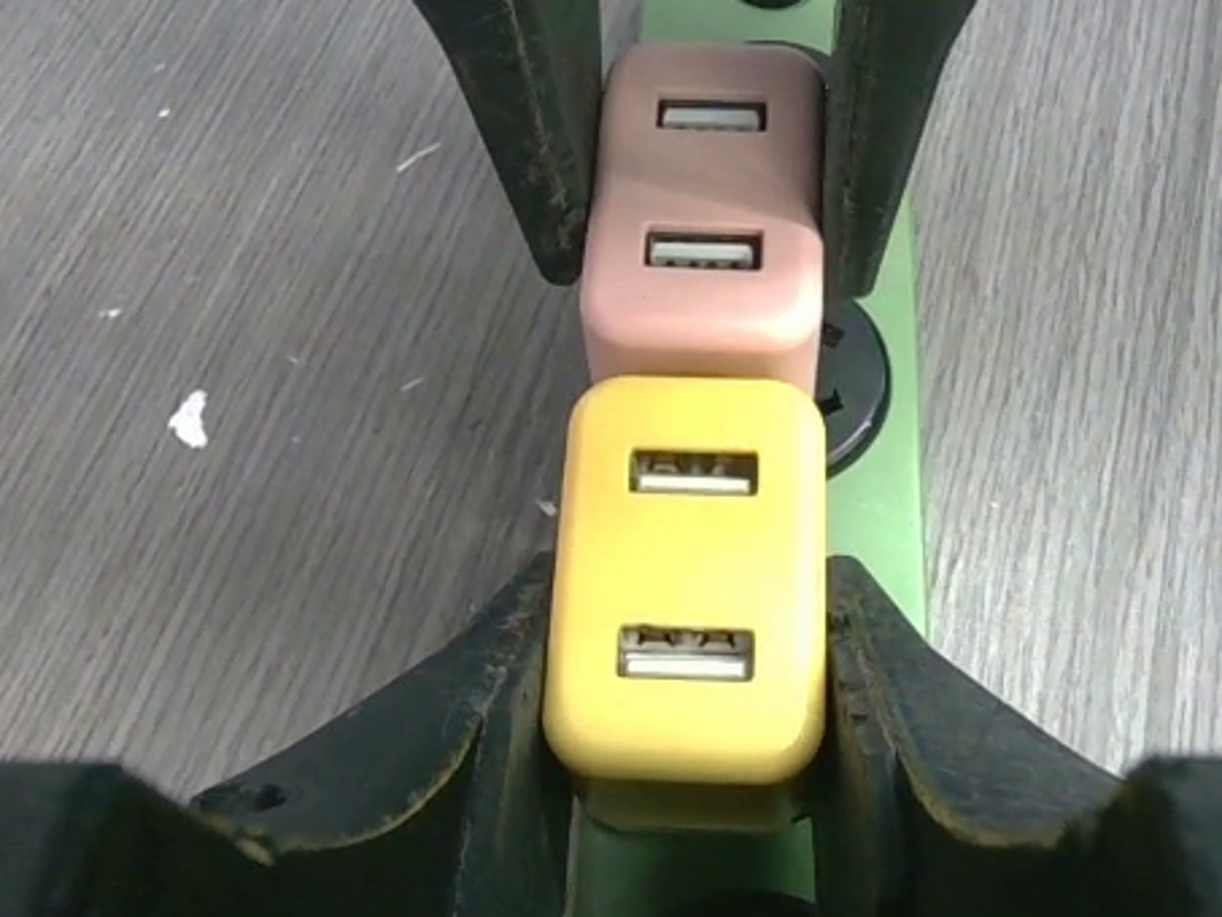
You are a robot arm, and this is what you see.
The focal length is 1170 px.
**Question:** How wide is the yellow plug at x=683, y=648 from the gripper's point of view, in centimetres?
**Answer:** About 2.5 centimetres across.

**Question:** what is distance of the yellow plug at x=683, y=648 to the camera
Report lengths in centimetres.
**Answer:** The camera is 10.7 centimetres from the yellow plug at x=683, y=648.

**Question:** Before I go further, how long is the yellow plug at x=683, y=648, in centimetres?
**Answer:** Looks like 3.9 centimetres.

